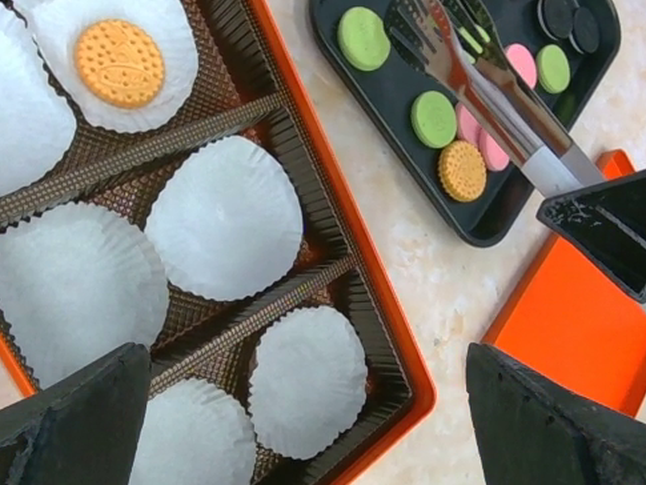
For someone looking through this camera's viewfinder, is the orange cookie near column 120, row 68 on their left or right?
=> left
Looking at a transparency of this image from its reverse side, is the orange cookie to the left or right?
=> right
